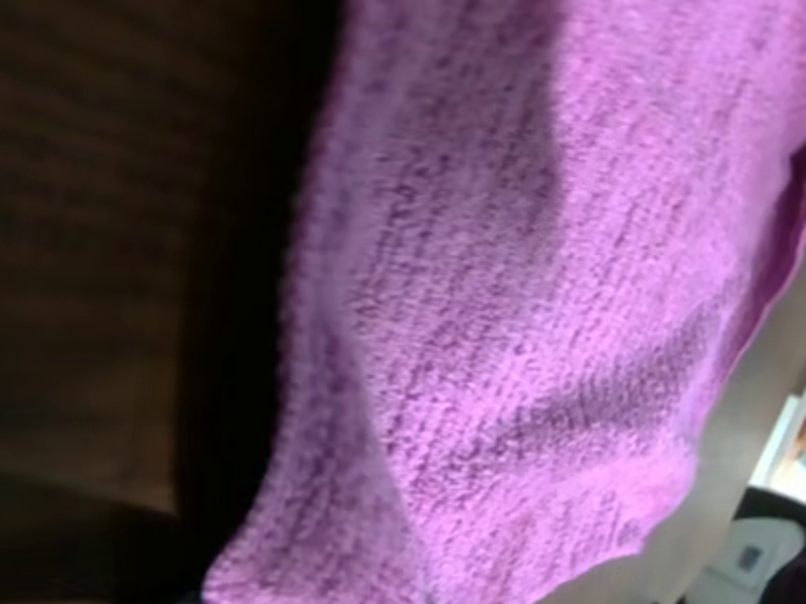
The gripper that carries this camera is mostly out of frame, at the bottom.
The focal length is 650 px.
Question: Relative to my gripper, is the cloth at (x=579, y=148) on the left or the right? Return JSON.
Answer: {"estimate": "right"}

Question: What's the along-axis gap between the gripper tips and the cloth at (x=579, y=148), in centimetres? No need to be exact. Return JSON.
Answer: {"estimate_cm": 6}

